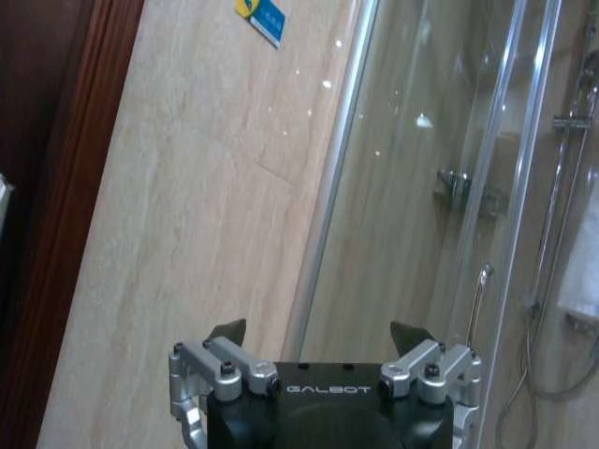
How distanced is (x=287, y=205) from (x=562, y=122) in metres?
1.103

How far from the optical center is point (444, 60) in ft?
2.240

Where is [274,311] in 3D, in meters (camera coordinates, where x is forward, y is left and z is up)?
(0.764, 0.070, -0.159)

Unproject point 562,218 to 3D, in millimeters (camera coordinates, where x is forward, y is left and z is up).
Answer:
(1101, -941, 20)

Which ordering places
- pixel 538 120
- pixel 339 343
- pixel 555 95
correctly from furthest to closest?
pixel 555 95 → pixel 339 343 → pixel 538 120

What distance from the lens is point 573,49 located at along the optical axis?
1.167m

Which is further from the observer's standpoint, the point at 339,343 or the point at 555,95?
the point at 555,95

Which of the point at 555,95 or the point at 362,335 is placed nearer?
the point at 362,335

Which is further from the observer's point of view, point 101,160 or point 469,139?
point 469,139

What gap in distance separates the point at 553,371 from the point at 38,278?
1415 mm

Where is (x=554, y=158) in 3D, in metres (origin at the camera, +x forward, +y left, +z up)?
(1.144, -0.946, 0.189)

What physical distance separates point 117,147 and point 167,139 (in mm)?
80

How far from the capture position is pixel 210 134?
23.78 inches

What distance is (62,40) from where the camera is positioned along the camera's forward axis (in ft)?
1.566

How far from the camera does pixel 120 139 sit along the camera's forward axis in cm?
50.5

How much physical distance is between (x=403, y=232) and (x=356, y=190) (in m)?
0.163

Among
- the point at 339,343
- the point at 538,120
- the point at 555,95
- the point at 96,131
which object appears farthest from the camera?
the point at 555,95

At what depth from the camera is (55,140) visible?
1.521ft

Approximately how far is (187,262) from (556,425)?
1219 millimetres

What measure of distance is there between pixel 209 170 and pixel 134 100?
15.6 centimetres

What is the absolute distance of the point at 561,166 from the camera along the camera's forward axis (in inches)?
44.10

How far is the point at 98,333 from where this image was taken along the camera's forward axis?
1.691 feet

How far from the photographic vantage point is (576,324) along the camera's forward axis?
1.026 metres
